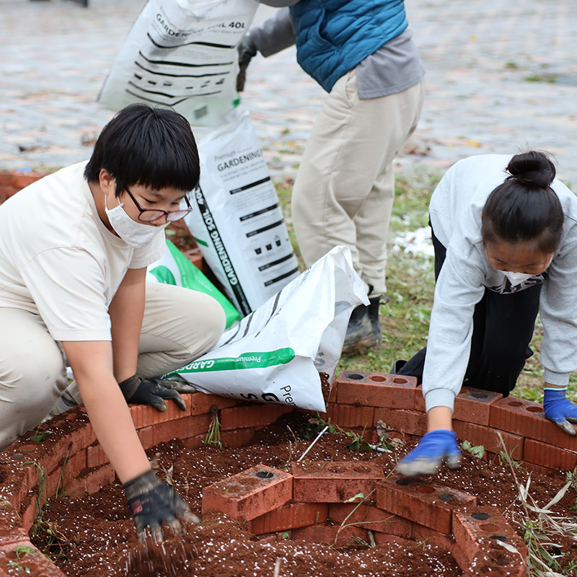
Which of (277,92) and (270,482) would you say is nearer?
(270,482)

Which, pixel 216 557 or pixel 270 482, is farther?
pixel 270 482

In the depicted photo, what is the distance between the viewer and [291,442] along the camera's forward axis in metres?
2.45

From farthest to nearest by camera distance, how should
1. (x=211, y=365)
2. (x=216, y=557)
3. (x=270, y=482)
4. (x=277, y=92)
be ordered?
(x=277, y=92)
(x=211, y=365)
(x=270, y=482)
(x=216, y=557)

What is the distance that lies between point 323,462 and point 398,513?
0.26 meters

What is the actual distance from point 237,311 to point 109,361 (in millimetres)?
1549

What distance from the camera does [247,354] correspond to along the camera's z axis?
241 centimetres

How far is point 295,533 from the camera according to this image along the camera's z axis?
84.2 inches

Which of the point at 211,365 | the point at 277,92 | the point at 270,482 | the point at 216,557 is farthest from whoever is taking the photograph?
the point at 277,92

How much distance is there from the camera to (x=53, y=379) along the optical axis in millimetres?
2107

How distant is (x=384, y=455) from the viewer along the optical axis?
228cm

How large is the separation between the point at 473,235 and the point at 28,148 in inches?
186

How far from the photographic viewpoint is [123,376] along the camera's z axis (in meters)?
2.33

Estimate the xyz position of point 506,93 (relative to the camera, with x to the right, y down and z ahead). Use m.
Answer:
(2.52, -2.25, 8.78)

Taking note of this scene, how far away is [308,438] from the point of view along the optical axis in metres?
2.50

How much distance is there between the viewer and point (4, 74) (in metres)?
9.02

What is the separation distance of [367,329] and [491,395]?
983mm

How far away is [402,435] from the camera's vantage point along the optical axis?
2.49 meters

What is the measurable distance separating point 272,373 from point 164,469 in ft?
1.41

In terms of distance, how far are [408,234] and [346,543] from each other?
9.29 ft

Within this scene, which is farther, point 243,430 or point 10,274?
point 243,430

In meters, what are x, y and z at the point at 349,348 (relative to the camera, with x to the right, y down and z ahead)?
(0.27, 0.26, 3.34)

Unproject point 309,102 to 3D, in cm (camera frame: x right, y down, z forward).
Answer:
(23, -199, 813)
